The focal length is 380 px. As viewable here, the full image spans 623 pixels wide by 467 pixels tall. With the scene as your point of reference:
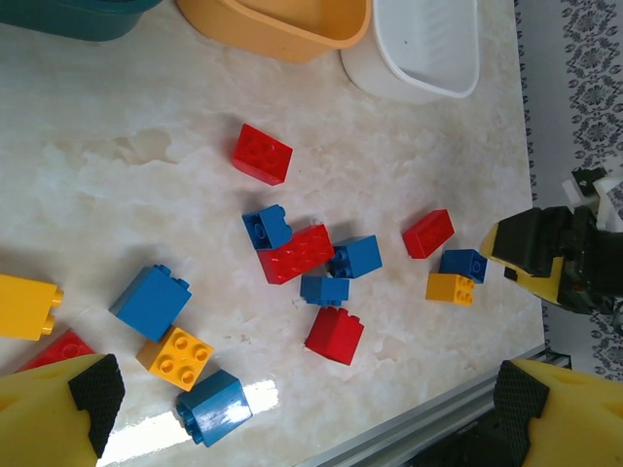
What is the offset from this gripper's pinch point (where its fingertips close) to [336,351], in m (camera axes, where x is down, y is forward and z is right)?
(0.065, 0.237, 0.026)

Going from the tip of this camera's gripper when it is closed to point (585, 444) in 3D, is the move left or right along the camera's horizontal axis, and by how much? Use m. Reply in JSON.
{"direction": "right", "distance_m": 0.048}

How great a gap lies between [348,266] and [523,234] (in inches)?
6.49

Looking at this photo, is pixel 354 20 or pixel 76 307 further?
pixel 354 20

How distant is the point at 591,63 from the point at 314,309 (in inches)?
24.43

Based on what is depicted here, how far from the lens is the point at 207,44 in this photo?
0.312m

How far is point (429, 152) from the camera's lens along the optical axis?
0.469m

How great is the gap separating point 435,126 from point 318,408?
1.168ft

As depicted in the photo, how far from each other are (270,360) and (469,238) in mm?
323

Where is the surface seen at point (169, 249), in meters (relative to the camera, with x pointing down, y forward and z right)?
(0.010, 0.286, -0.101)

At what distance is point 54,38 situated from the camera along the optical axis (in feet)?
0.821

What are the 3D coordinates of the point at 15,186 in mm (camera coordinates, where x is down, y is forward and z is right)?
(-31, 234, -179)

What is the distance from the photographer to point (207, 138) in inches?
12.11

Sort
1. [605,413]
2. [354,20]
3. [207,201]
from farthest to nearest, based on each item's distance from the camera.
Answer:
[354,20]
[207,201]
[605,413]

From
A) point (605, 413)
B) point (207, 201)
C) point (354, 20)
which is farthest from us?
point (354, 20)

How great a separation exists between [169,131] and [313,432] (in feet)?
0.946

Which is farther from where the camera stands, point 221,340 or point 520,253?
point 520,253

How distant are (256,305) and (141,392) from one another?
0.348 ft

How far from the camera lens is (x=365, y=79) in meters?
0.381

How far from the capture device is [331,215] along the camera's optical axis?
1.231ft

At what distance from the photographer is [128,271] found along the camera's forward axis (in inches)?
10.58

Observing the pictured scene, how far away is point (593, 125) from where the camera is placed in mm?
610

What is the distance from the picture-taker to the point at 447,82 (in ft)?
1.459

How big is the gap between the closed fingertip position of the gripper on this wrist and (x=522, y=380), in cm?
4.8

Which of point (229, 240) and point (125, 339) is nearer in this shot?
point (125, 339)

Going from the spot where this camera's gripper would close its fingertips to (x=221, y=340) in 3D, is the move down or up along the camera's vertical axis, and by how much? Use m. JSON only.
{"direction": "down", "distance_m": 0.048}

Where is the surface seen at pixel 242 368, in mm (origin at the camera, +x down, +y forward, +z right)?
(108, 313, -51)
